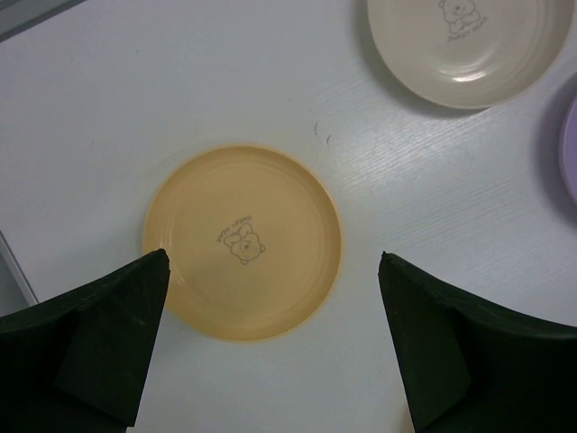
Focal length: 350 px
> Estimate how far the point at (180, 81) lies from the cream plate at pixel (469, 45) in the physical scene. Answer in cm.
29.4 cm
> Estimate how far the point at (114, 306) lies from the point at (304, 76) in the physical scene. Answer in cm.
31.5 cm
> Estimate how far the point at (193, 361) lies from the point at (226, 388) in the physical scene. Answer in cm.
4.7 cm
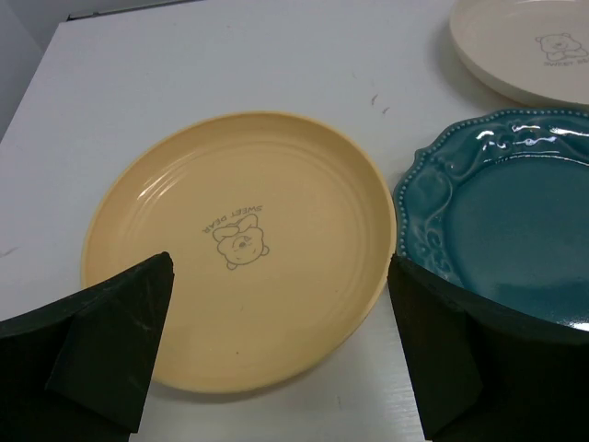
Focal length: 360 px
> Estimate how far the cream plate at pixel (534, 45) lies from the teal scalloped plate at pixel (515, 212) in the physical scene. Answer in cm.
19.0 cm
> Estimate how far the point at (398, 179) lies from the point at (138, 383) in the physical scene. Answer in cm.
21.1 cm
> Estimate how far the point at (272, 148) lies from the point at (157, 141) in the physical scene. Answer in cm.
10.6 cm
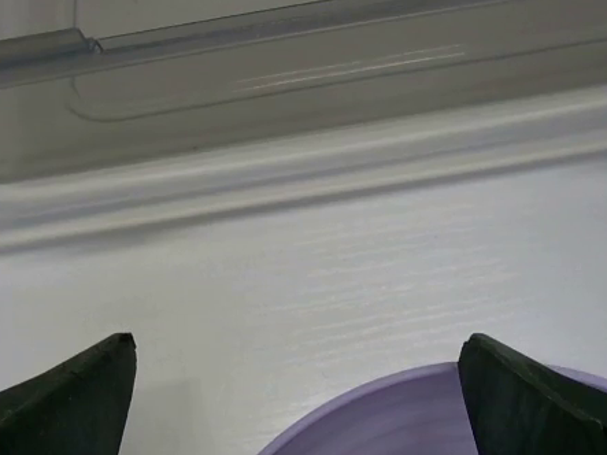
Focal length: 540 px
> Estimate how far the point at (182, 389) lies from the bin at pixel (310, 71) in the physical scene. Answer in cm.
12.5 cm
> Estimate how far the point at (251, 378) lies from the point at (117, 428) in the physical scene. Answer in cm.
6.3 cm
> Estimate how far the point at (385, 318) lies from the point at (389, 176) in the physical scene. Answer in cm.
6.0 cm
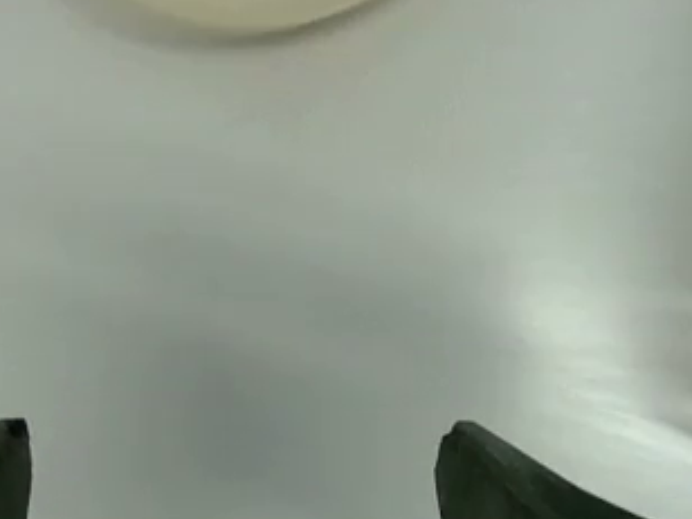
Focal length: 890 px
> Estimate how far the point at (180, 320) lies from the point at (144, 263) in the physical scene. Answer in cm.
2.6 cm
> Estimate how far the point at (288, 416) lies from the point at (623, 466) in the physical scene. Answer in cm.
11.6 cm
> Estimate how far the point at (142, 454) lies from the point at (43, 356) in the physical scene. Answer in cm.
5.5 cm
